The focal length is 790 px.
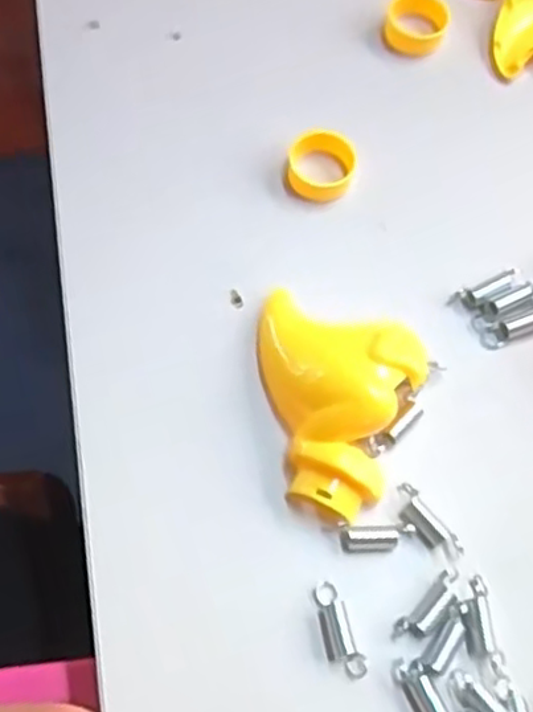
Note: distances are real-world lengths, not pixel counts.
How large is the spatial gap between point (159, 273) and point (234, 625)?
0.121 metres

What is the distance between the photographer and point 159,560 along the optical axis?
0.807ft

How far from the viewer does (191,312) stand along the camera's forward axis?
279 millimetres

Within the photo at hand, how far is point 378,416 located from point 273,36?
0.179m

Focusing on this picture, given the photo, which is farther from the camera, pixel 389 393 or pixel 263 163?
pixel 263 163

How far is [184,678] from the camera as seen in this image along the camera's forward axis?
23.5cm

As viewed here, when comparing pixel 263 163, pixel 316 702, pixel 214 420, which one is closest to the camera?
pixel 316 702

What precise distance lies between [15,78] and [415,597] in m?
0.899

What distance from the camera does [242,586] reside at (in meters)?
0.247

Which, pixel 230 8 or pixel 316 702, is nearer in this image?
pixel 316 702

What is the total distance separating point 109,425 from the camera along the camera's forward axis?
0.255 m

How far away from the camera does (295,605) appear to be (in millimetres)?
247

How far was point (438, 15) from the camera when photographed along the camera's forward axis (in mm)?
329

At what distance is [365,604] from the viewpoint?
0.818 ft

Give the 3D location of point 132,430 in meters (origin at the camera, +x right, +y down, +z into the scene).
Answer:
(-0.044, 0.024, 0.256)

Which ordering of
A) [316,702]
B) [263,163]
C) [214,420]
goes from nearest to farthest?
[316,702], [214,420], [263,163]

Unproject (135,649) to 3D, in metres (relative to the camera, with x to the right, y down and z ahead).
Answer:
(-0.039, 0.087, 0.234)

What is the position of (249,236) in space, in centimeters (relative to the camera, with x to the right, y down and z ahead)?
(-0.7, -4.5, 29.5)

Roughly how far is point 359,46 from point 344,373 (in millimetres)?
157

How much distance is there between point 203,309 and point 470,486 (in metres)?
0.110

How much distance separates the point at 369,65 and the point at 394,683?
0.236 metres

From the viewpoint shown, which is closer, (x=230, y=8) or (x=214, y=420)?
(x=214, y=420)

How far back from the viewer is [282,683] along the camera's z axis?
0.784 ft
